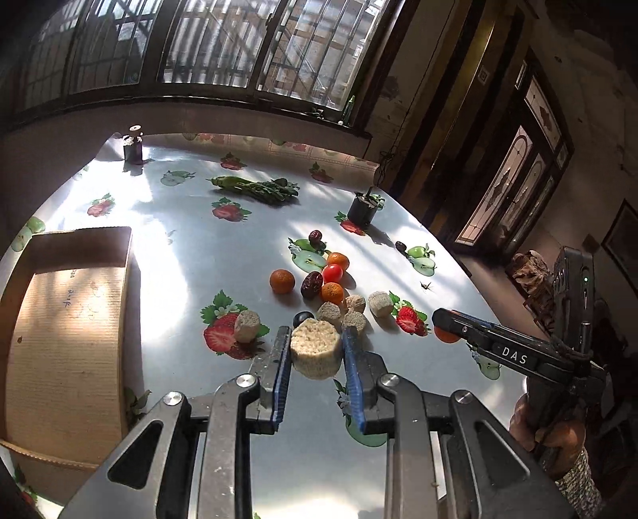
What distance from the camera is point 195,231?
1.153 ft

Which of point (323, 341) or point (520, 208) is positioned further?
point (520, 208)

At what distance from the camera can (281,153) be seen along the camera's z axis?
65.4 centimetres

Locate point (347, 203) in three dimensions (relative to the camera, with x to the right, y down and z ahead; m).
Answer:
(0.076, -0.170, 0.616)

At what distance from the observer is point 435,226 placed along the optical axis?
158.5 centimetres

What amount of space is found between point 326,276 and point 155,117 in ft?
4.08

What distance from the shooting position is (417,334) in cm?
33.8

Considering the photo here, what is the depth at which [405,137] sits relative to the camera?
4.467 feet

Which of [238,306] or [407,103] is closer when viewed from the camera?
[238,306]

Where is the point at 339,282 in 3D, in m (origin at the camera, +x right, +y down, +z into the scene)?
(0.033, 0.020, 0.370)

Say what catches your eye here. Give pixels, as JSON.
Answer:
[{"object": "cardboard box", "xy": [66, 339]}]

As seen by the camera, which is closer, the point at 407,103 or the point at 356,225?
the point at 356,225

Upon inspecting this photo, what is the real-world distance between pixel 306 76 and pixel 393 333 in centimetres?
140.9

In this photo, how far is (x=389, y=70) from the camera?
1049 mm

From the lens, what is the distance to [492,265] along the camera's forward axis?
2928 mm

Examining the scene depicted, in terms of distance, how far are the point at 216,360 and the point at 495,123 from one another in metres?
1.81

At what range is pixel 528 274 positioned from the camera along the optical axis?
252.7cm

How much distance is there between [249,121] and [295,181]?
75.0cm
